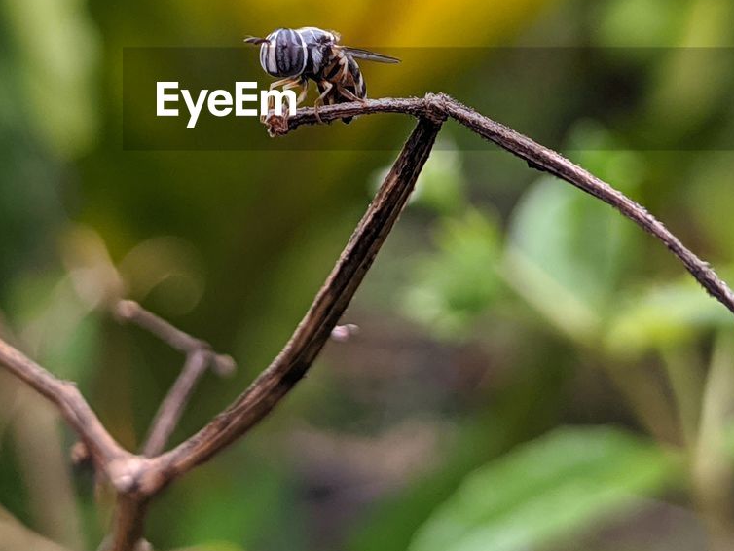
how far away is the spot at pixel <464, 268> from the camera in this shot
approx. 5 in
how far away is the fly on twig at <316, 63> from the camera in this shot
approx. 4 in
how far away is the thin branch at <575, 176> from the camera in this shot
approx. 3 in
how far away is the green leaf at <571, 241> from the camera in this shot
approx. 6 in
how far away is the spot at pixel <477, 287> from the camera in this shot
approx. 5 in
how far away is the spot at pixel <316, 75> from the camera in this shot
approx. 4 in
